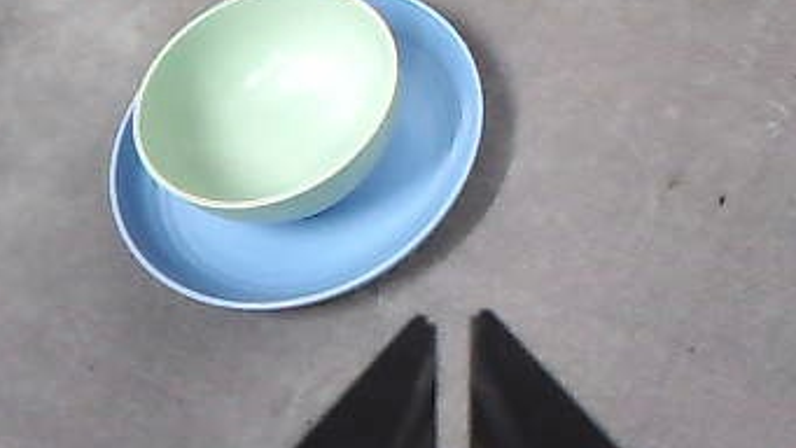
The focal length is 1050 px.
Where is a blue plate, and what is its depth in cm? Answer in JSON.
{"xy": [239, 264], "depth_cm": 52.7}
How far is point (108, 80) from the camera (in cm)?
62.5
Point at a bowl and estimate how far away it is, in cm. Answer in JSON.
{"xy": [267, 101], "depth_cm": 56.9}
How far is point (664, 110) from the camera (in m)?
0.532
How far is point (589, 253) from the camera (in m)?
0.495
